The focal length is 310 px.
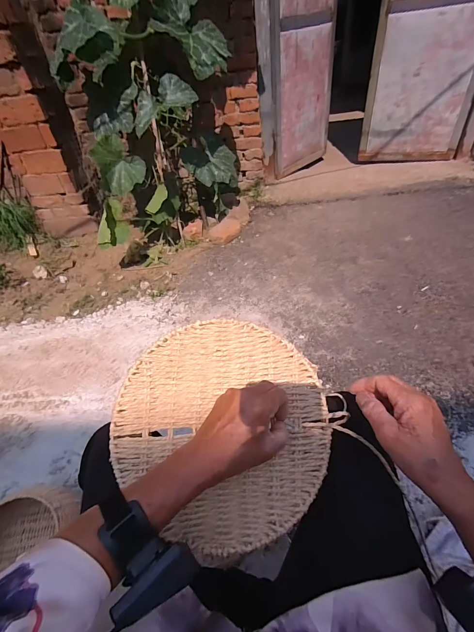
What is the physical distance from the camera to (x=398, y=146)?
2277 mm

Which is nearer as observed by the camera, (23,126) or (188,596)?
(188,596)

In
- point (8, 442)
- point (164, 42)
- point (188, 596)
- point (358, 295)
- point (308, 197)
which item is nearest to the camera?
point (188, 596)

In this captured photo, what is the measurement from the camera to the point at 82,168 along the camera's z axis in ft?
6.288

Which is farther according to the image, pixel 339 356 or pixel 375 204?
pixel 375 204

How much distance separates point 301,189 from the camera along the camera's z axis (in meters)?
2.173

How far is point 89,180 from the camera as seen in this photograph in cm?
197.5

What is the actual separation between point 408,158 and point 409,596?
274.5 centimetres

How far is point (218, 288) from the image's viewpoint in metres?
1.503

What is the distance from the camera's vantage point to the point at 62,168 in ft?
5.796

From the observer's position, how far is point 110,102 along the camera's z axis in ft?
4.481

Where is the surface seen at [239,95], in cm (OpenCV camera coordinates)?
(1.3, -129.8, 180.5)

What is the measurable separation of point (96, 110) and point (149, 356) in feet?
5.163

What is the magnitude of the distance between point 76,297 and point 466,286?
6.121ft

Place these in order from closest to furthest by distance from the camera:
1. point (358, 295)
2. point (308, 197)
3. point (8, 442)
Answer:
point (8, 442) < point (358, 295) < point (308, 197)

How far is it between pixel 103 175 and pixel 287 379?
1482 millimetres

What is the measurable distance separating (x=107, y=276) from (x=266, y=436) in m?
1.599

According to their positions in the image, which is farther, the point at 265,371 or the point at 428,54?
the point at 428,54

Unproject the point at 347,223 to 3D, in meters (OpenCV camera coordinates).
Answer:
(0.629, -0.525, 1.744)

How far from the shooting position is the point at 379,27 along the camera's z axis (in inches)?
73.74

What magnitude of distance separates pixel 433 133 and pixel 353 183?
0.708 m

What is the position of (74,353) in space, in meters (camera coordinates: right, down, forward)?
(-0.687, 0.159, 1.297)

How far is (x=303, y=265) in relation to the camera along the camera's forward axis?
5.211ft
